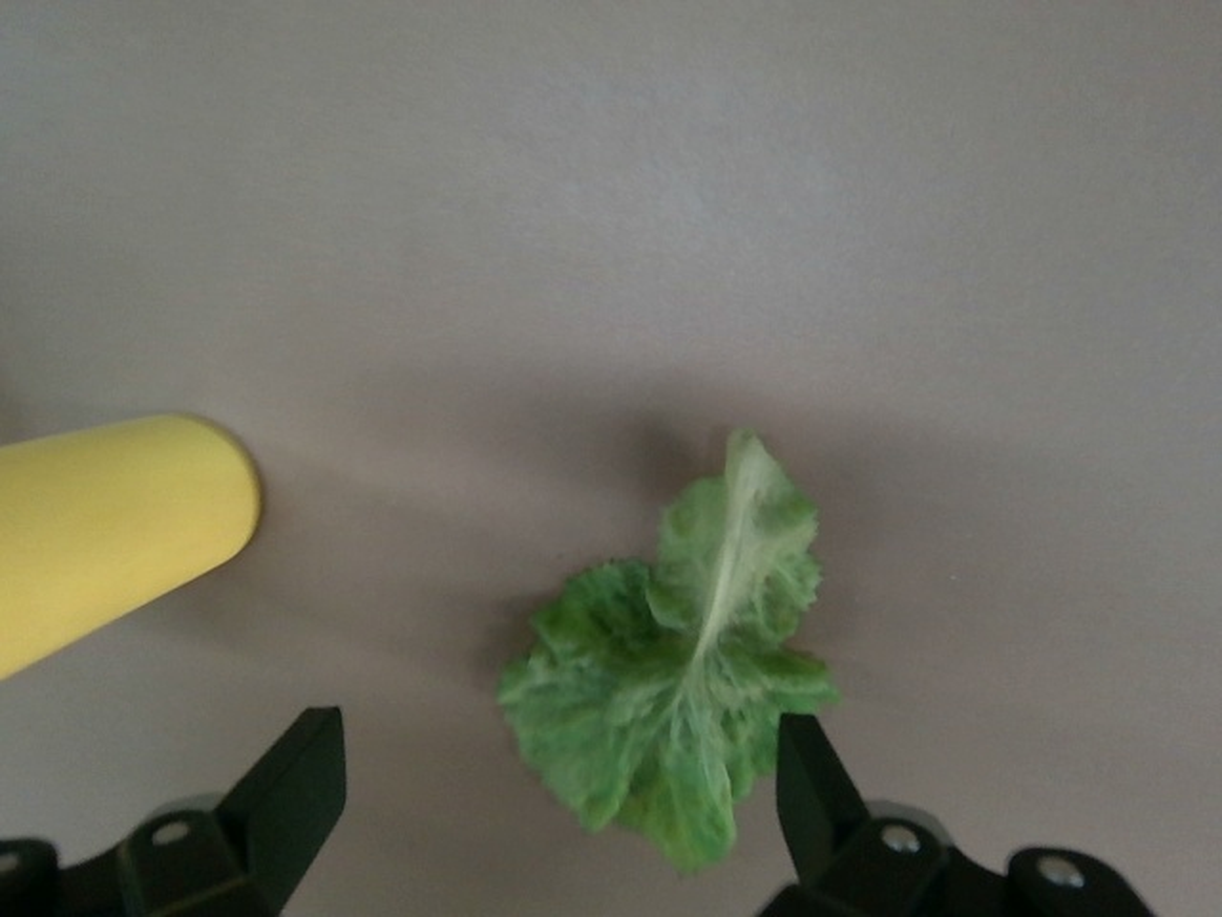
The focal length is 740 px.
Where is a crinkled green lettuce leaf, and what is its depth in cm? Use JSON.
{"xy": [652, 692], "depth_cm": 27.5}
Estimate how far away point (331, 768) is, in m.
0.145
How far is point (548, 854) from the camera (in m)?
0.311
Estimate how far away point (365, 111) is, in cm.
25.7
